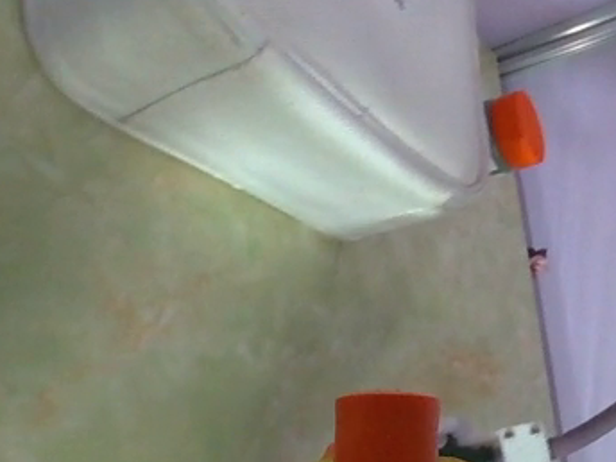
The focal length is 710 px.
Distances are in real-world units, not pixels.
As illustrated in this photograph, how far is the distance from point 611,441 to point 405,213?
1.503 ft

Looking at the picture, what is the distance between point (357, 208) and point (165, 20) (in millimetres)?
162

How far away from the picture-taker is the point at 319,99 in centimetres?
29.4

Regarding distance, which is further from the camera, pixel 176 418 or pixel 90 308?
pixel 176 418

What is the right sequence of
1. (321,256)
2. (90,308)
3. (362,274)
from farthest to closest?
(362,274), (321,256), (90,308)

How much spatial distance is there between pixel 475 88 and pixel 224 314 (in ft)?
0.698

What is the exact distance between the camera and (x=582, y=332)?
73.3 centimetres

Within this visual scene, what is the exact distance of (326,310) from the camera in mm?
414

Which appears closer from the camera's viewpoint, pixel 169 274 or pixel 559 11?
pixel 169 274

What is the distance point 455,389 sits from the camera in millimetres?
524

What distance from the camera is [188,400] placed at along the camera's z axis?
1.030 ft

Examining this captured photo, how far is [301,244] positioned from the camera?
40.9 cm

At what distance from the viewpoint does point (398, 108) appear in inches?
13.43

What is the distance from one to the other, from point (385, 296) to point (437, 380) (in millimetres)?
83

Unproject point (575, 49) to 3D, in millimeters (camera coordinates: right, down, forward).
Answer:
(311, -211, 788)

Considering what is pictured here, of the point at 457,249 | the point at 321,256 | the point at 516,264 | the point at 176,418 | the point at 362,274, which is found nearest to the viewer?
the point at 176,418

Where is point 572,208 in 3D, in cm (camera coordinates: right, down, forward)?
(29.7, -2.5, 76.5)

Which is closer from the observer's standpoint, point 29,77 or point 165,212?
point 29,77

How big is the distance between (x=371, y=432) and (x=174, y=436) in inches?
9.79

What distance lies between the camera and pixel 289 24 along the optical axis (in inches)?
10.91

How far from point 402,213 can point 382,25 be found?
0.338ft

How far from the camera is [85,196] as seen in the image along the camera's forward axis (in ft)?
0.969

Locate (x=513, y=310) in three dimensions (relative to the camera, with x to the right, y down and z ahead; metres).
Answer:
(0.197, 0.077, 0.659)
